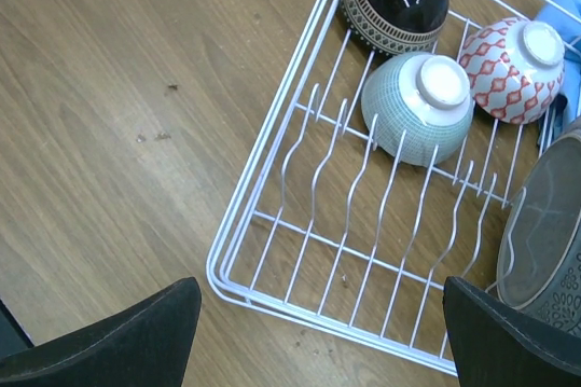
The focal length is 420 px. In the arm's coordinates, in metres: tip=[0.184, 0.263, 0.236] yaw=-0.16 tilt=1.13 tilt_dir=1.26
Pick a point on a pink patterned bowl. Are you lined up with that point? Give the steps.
Pink patterned bowl: pixel (512, 59)
Going straight down, the gripper lands at: (247, 314)
Offset right in the picture ≈ 0.236 m
Offset up in the picture ≈ 0.243 m
Picture right, in the arm's axes = (cos(yaw), sin(yaw)) = (cos(-0.16), sin(-0.16)) = (0.987, -0.159)
Picture up, in the arm's axes = (-sin(yaw), cos(yaw)) = (0.159, 0.987)
Move = offset right × picture right + offset up × picture up = 0.236 × (0.987, -0.159) + 0.243 × (0.159, 0.987) = (0.272, 0.202) m
New position = tip + move = (0.184, 0.263) + (0.272, 0.202) = (0.456, 0.465) m
Length of the move = √(0.272² + 0.202²) = 0.339 m
Lined up (within 0.02 m)? 0.339 ≥ 0.02, so no
